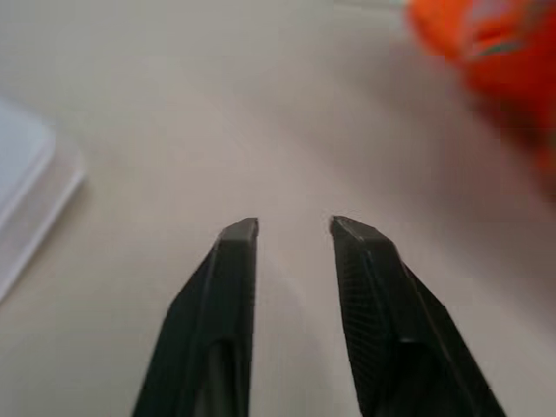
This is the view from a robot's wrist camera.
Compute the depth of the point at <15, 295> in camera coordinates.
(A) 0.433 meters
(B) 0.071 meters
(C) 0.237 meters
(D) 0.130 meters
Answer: D
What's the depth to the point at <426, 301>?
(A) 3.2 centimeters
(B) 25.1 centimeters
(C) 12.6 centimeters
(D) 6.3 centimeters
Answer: D
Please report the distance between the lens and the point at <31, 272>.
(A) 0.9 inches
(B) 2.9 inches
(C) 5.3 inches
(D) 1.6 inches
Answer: C
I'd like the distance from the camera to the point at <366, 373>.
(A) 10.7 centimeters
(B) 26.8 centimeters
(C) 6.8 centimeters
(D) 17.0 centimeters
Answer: C
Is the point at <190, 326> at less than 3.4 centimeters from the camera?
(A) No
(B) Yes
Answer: A
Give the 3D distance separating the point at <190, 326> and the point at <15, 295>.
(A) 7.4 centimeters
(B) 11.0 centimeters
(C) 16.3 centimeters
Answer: B
